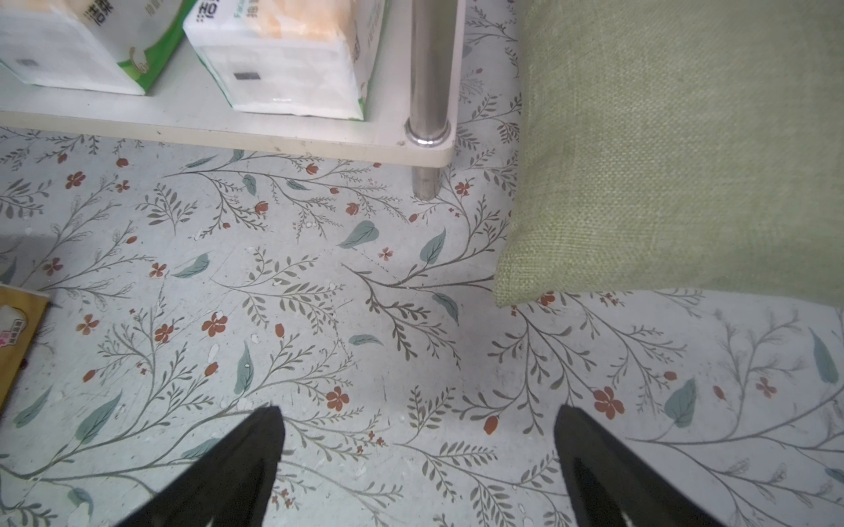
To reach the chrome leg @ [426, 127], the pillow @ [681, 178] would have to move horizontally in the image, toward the left.
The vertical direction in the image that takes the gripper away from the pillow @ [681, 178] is down.
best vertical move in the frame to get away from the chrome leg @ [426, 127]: down
